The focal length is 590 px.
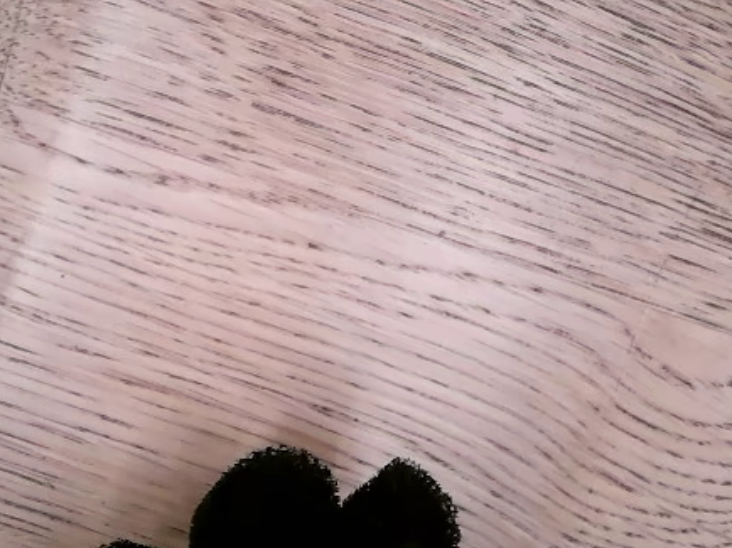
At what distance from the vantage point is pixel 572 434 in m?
0.115

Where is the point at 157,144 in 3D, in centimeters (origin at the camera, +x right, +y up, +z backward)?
(-3.7, 2.3, -10.0)

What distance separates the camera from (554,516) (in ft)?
0.376

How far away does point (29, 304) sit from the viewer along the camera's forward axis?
0.315 feet

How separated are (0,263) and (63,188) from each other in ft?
0.055

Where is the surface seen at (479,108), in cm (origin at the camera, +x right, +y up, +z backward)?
(2.1, 3.1, -11.2)

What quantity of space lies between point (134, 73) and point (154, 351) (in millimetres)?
49

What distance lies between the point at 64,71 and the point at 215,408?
0.064 m

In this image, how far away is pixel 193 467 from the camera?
0.102 meters

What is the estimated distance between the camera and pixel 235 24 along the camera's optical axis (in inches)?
4.04

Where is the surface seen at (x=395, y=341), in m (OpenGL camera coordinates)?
(0.005, -0.012, -0.109)

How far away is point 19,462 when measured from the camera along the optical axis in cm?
9.6

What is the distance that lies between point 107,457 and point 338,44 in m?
0.084

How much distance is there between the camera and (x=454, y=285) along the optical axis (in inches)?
4.36

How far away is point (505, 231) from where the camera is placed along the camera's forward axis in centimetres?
11.3

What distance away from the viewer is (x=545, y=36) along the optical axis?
11.4 centimetres
